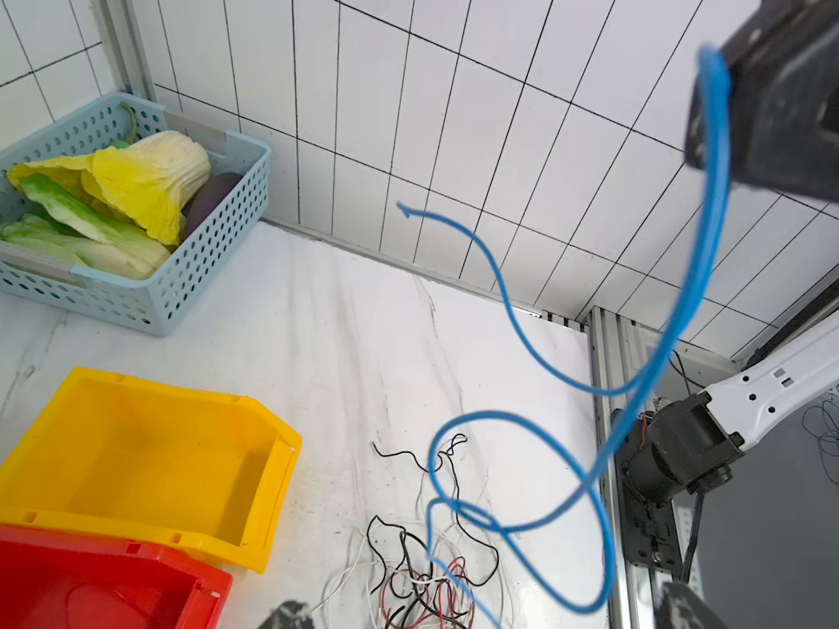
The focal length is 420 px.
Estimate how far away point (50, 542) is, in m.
0.269
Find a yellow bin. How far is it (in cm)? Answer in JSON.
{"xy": [141, 460], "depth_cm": 37.9}
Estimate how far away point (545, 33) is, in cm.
45.9
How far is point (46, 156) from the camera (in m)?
0.466
